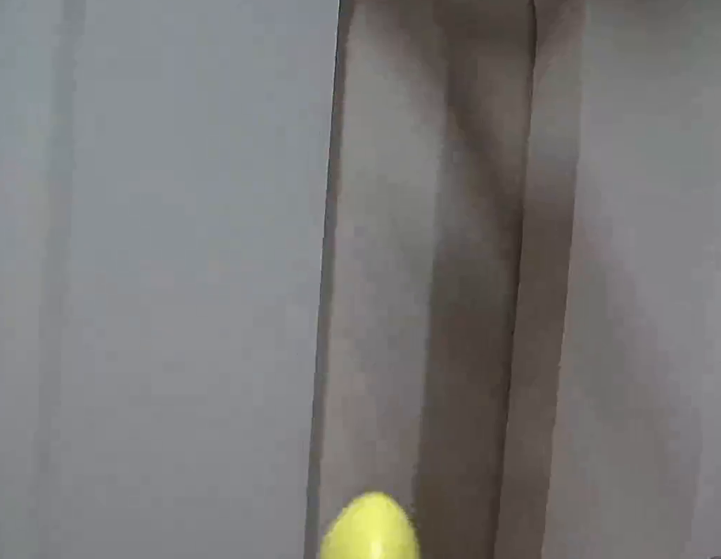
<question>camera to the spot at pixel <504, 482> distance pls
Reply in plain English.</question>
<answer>Relative to the camera, the spot at pixel <504, 482> sits at a depth of 1.97 m.</answer>
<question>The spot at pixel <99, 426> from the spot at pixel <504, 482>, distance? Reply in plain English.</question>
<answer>The distance of the spot at pixel <99, 426> from the spot at pixel <504, 482> is about 1.25 m.</answer>
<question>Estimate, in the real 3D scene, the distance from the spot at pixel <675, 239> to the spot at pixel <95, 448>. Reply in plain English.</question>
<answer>Taking depth into account, the spot at pixel <675, 239> and the spot at pixel <95, 448> are 1.86 m apart.</answer>
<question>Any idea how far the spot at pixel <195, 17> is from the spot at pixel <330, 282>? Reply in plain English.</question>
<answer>The distance from the spot at pixel <195, 17> to the spot at pixel <330, 282> is 0.66 m.</answer>
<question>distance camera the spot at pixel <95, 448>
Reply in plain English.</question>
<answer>From the look of it, the spot at pixel <95, 448> is 1.16 m from the camera.</answer>
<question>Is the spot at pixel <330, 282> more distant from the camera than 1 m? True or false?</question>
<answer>true</answer>
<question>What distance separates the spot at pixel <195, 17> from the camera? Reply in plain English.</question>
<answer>The spot at pixel <195, 17> appears at a camera distance of 1.26 m.</answer>
